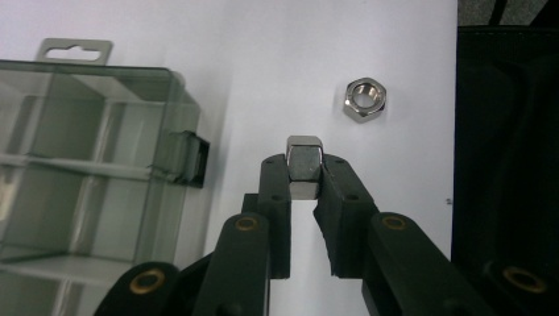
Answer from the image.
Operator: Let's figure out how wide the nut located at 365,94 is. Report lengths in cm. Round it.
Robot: 2 cm.
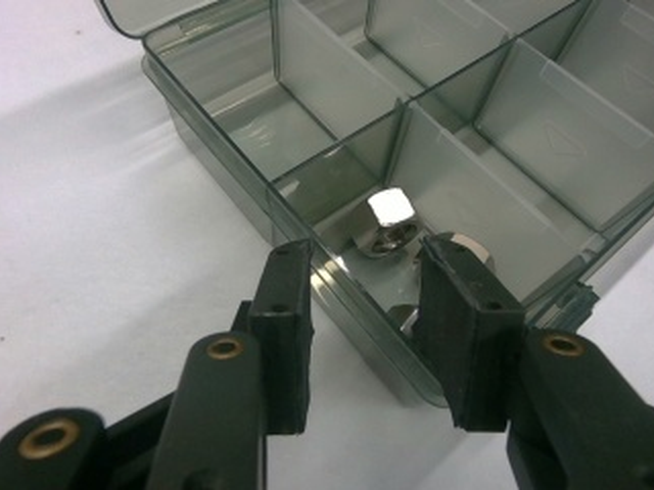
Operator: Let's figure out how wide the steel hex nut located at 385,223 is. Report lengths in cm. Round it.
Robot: 2 cm.
